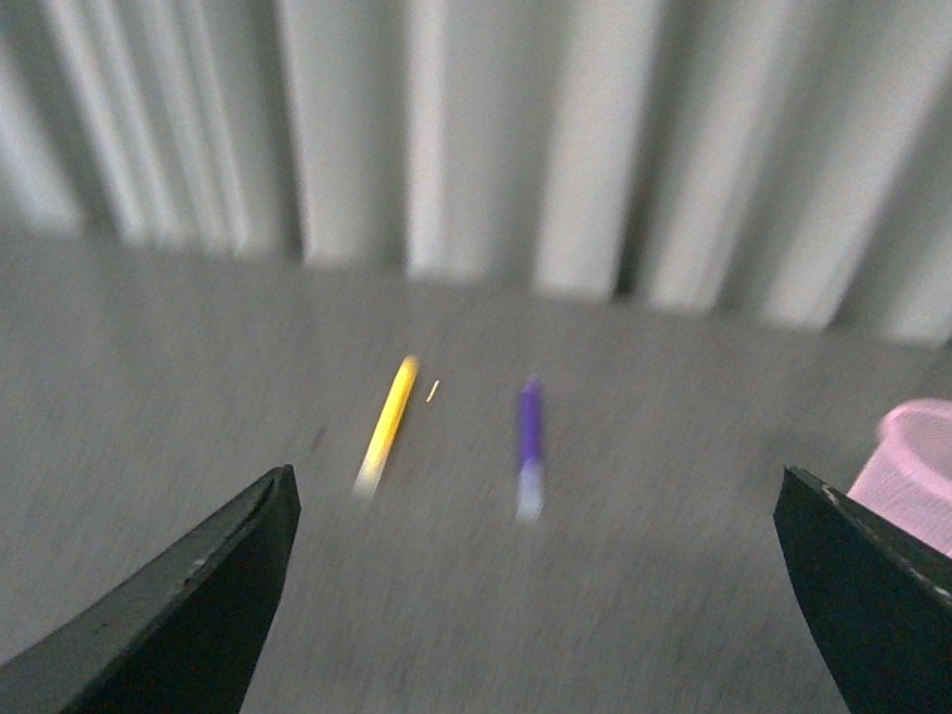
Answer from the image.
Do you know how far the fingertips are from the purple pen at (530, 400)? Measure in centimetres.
38.2 cm

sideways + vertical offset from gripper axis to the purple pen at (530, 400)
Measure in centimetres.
3.6 cm right and 19.6 cm down

